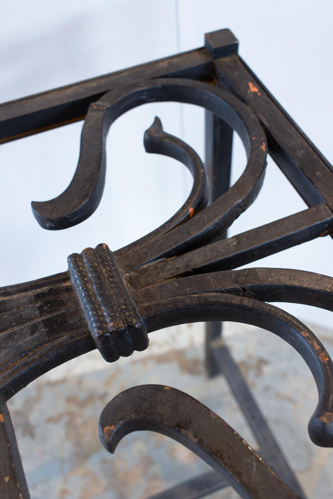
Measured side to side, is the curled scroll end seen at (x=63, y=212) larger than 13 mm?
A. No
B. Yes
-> B
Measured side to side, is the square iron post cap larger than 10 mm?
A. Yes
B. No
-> A
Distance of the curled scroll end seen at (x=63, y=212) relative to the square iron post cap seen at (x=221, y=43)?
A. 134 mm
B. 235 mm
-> B
